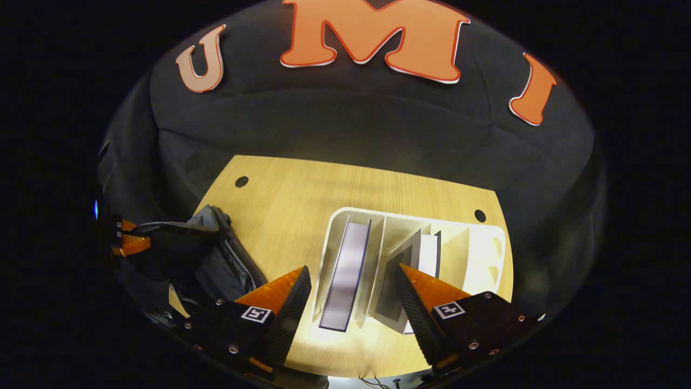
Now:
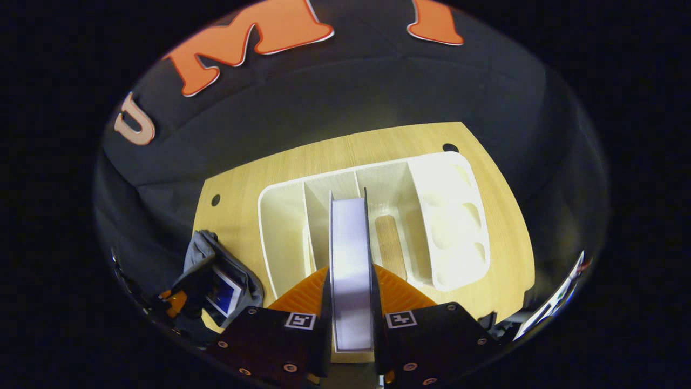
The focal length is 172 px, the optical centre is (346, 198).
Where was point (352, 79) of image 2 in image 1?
[439, 130]
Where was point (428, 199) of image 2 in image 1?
[470, 257]
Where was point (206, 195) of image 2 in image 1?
[231, 172]
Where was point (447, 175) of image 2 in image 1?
[486, 242]
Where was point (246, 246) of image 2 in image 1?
[261, 243]
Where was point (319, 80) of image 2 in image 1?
[415, 119]
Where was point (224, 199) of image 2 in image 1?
[252, 185]
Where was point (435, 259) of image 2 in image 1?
hidden
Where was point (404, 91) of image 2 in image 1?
[469, 154]
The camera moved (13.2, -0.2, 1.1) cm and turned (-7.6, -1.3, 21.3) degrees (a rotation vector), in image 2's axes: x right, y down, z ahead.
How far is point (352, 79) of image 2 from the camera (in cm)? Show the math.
In image 1: (439, 130)
Lens distortion: too large to triangulate
Depth by eye ≈ 30.4 cm
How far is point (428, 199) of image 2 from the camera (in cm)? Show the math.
In image 1: (470, 257)
Lens distortion: too large to triangulate
Depth by eye ≈ 22.5 cm
